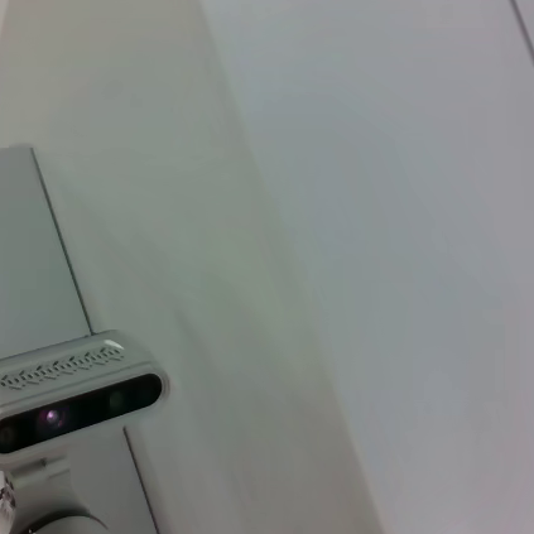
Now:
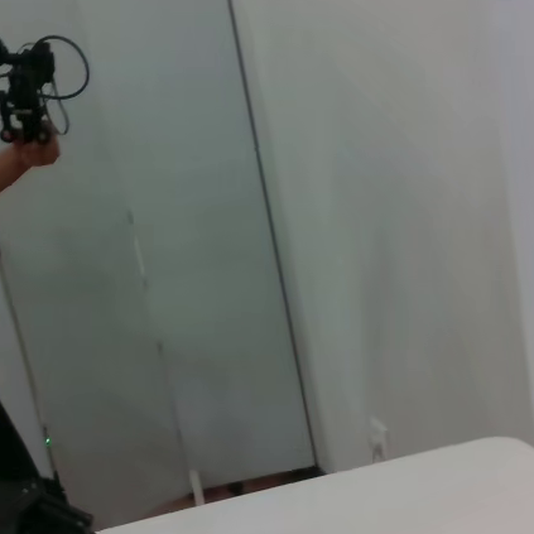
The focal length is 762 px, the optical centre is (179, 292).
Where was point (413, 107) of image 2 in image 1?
[238, 303]
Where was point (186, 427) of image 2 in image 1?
out of view
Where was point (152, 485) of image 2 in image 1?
out of view
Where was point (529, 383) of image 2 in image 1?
[387, 521]
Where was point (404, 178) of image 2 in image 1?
[244, 365]
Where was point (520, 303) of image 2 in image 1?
[360, 447]
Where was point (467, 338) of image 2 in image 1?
[329, 500]
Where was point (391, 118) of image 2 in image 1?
[223, 316]
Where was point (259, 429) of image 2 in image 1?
out of view
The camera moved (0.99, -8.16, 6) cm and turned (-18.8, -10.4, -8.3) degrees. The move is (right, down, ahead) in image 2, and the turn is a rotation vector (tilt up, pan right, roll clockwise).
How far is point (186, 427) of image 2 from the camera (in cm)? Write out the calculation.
Same point in image 1: out of view, so can't triangulate
Estimated depth ≈ 213.7 cm
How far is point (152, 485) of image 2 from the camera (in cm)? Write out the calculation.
Same point in image 1: out of view, so can't triangulate
Estimated depth ≈ 218.9 cm
